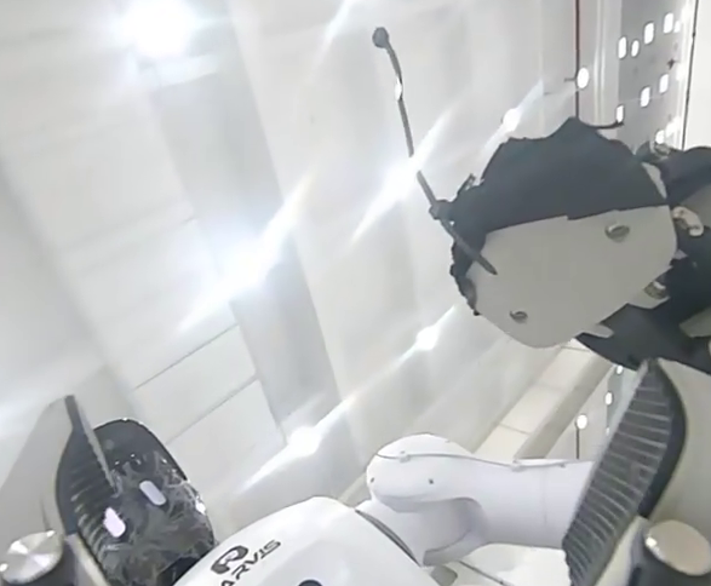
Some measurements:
[request] What depth would a depth sensor at the camera report for the spot at pixel (46,107) (m)?
[reply] 4.36 m
[request] whats closer to the camera the spot at pixel (447,342) or the spot at pixel (338,170)
[reply] The spot at pixel (338,170)
[request] What is the distance between the spot at pixel (338,170) and the spot at pixel (589,160), measured point to point (m)?
[reply] 5.66 m
[request] Is the spot at pixel (533,481) less than 0.3 m from the camera?
[reply] No
[request] what is distance between the spot at pixel (643,210) and the spot at pixel (447,342)
(Unit: m)
[reply] 6.53 m
